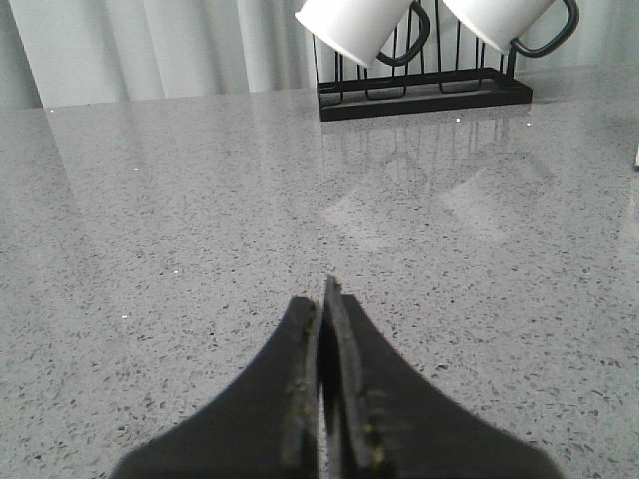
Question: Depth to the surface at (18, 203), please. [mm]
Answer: Around 396 millimeters.

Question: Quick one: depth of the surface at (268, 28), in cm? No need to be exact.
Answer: Around 66 centimeters.

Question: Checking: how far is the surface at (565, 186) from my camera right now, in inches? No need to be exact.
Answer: Around 14 inches.

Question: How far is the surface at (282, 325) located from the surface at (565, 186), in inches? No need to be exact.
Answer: Around 12 inches.

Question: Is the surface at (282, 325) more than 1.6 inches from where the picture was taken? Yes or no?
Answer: Yes.

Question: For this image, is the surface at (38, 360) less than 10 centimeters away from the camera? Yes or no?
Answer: No.

